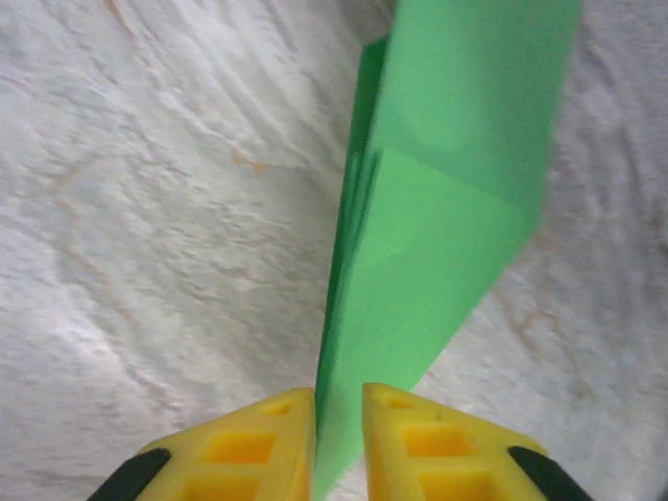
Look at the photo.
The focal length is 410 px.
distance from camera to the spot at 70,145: 11.6 centimetres
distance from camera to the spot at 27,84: 11.1 centimetres
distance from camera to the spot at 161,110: 12.2 centimetres
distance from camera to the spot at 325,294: 14.5 centimetres
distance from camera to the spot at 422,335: 15.5 centimetres
